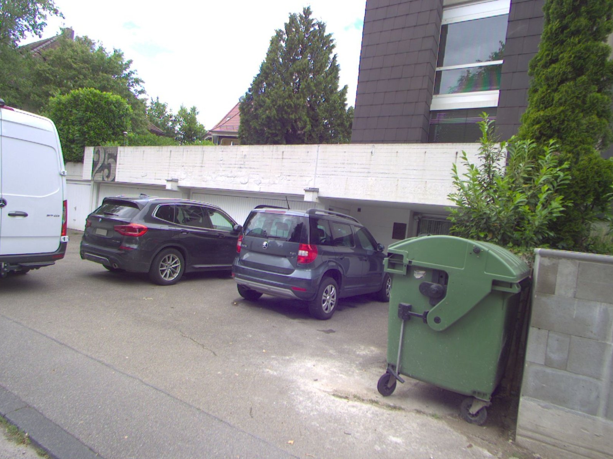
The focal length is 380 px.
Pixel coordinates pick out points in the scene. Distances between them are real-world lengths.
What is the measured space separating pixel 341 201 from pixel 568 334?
8.26 metres

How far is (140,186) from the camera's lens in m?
14.5

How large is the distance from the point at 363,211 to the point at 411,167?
10.4 ft

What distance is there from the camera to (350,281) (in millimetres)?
6723

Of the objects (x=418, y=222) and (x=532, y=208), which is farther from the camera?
(x=418, y=222)

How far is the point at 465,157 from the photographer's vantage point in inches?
194

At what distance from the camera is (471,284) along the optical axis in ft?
9.54

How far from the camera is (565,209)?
4367 mm

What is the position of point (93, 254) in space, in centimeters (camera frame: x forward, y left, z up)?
(683, 390, -44)

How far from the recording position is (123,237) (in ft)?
21.9

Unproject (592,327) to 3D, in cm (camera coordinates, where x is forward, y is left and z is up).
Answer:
(262, -196, -65)

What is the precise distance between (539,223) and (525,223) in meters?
0.41

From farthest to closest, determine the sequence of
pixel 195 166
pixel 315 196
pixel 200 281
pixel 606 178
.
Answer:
1. pixel 195 166
2. pixel 315 196
3. pixel 200 281
4. pixel 606 178

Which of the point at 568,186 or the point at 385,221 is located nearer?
the point at 568,186

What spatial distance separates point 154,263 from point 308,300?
10.3 ft

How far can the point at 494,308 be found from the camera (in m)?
2.90

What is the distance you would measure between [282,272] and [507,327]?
338 cm

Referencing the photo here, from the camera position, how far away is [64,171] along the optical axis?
5.99 metres

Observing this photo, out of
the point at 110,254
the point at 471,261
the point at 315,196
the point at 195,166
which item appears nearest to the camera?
the point at 471,261

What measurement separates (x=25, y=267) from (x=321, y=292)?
436 centimetres

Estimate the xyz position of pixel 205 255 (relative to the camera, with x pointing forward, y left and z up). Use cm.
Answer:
(795, 214, -54)

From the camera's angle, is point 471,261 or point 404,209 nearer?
point 471,261

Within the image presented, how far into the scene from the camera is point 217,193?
12.5m
